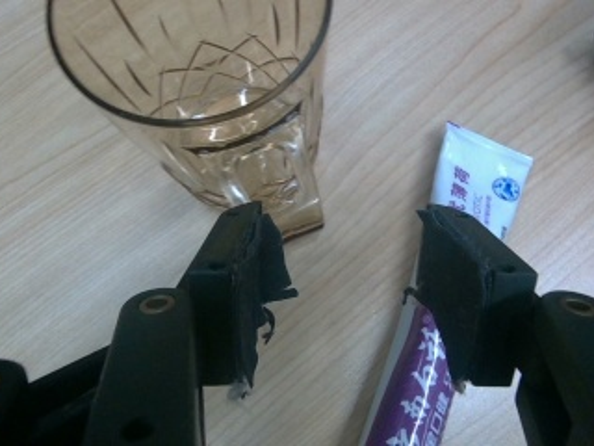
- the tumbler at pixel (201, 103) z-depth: 20.7 centimetres
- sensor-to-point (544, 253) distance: 18.7 centimetres
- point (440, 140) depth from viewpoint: 20.1 centimetres
